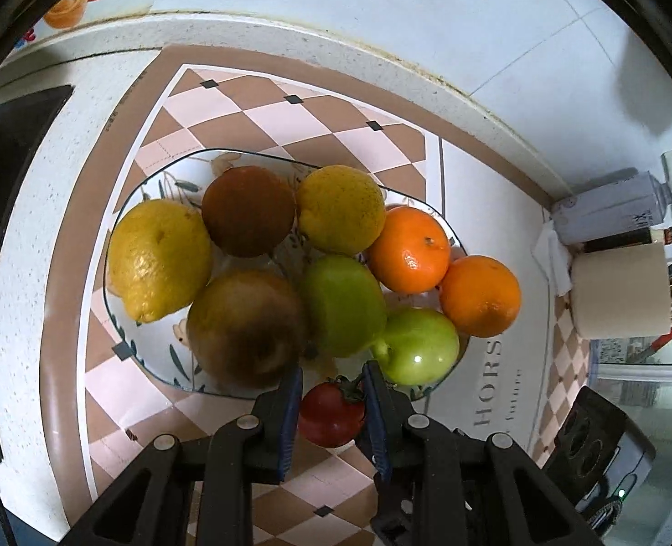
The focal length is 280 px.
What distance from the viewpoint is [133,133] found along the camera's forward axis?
17.1 centimetres

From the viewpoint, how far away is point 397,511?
0.075 m

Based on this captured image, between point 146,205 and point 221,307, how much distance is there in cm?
6.6

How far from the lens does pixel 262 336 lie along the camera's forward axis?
0.119m

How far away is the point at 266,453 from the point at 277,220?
4.64 inches

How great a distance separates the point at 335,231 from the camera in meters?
0.155

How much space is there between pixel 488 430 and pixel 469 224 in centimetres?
23.3

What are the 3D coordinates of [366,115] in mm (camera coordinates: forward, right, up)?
(253, 32, 161)

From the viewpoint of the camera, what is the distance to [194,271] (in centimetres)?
12.3

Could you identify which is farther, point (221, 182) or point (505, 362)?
point (505, 362)

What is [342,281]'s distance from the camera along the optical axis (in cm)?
15.3

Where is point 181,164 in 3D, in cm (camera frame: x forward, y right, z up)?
(15.9, -10.4, 7.6)

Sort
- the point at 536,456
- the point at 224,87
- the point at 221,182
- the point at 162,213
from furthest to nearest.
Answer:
the point at 536,456 → the point at 224,87 → the point at 221,182 → the point at 162,213

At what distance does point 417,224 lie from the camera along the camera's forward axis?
180 mm

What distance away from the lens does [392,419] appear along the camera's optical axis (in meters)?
0.077

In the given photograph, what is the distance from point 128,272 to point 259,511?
202 millimetres

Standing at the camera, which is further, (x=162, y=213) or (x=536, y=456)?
(x=536, y=456)

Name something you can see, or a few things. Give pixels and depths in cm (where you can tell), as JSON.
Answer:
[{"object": "green apple", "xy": [419, 346], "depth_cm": 16.0}, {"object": "patterned fruit plate", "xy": [162, 353], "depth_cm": 14.3}, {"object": "small red tomato", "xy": [330, 417], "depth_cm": 10.8}, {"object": "grey can", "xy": [611, 209]}, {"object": "cream roll", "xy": [620, 291]}, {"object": "dark appliance", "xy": [4, 177]}]
